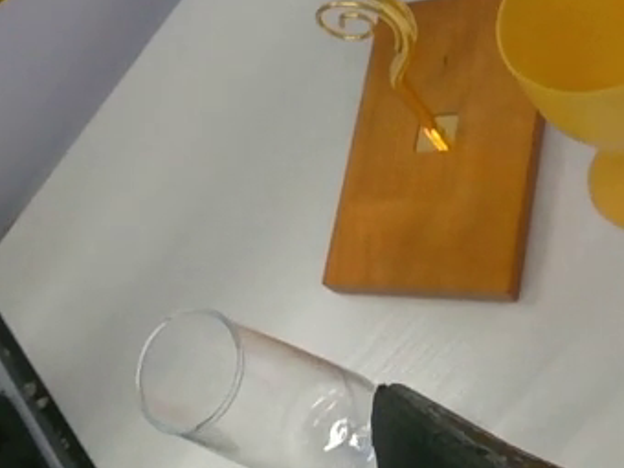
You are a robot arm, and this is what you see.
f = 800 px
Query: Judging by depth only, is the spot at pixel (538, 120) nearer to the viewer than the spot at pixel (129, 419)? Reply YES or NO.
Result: YES.
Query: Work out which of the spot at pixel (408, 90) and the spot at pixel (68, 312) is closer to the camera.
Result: The spot at pixel (408, 90) is closer to the camera.
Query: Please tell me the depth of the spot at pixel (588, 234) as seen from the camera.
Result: Approximately 487mm.
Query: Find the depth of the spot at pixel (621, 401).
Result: 443mm.
